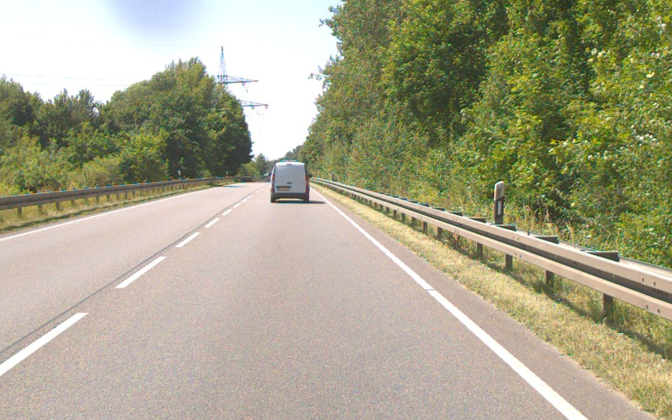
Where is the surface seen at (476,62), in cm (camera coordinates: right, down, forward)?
(646, -650, 4173)

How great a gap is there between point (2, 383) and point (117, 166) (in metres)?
46.5

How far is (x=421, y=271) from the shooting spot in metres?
13.5

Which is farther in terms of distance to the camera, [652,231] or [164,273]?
[164,273]

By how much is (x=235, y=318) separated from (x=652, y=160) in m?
5.37

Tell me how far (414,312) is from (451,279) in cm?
310

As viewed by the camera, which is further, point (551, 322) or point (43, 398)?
point (551, 322)

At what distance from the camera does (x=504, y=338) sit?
8.37 m

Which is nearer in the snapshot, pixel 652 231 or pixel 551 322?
pixel 551 322

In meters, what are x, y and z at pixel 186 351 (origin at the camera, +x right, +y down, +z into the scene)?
(-1.25, 1.12, 7.59)

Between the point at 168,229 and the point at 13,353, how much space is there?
15118 millimetres

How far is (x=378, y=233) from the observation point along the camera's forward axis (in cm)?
2124

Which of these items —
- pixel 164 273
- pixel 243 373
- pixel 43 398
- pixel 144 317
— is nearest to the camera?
pixel 43 398

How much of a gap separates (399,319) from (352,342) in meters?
1.32

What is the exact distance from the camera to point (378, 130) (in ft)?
164

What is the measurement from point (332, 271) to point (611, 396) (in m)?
7.65

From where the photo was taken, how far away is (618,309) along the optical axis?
8.87 metres

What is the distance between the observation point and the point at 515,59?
26349mm

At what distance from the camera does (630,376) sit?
6604mm

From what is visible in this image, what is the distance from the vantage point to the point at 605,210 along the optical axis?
16.9 m

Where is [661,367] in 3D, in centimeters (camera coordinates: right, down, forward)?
(240, 111, 681)

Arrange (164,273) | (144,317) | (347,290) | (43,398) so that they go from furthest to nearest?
(164,273), (347,290), (144,317), (43,398)

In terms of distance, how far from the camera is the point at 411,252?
1663 cm
